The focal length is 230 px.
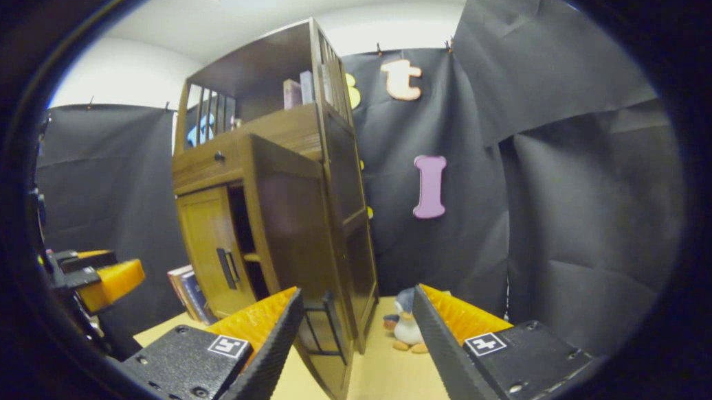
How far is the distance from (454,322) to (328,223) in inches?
13.30

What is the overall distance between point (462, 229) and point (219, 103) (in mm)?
1344

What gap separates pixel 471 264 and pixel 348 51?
4.730 feet

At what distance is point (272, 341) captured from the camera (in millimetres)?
77

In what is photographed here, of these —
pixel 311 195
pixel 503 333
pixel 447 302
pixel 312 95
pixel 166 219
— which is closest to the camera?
pixel 503 333

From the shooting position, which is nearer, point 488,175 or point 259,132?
point 259,132

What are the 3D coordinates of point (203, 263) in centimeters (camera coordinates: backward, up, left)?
(-54.1, -22.2, 48.1)

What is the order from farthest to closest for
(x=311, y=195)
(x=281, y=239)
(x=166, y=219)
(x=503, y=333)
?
(x=166, y=219)
(x=311, y=195)
(x=281, y=239)
(x=503, y=333)

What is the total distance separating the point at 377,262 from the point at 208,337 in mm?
932

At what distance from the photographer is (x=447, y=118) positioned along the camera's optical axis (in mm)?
909

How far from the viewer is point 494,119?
0.724 m

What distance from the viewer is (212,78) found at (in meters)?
0.617

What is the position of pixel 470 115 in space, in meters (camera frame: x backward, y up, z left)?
(-0.897, 0.472, -0.559)

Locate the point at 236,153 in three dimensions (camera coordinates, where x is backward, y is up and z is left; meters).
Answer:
(-0.469, 0.131, 0.290)

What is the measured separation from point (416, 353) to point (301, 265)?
1.474ft

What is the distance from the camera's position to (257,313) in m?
0.102

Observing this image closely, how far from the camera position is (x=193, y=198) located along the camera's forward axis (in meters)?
0.519

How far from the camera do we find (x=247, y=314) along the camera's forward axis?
98mm

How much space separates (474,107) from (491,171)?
38.2 cm

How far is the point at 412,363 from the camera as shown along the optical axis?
0.374 meters

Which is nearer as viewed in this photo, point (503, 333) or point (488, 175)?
point (503, 333)

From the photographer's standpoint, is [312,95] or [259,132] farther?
[312,95]

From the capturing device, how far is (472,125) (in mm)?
893
